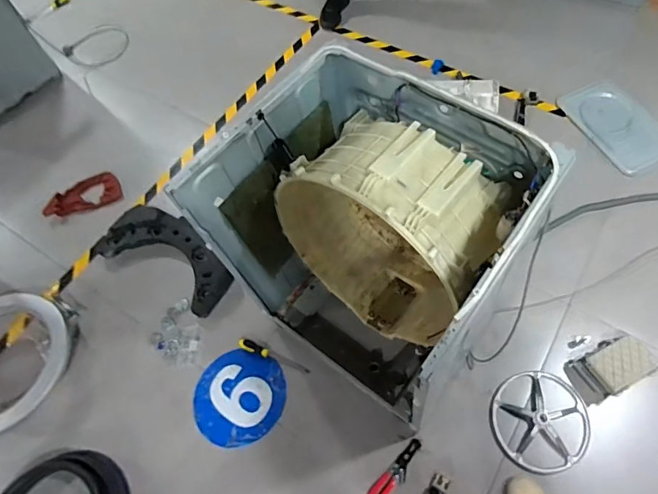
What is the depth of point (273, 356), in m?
1.432
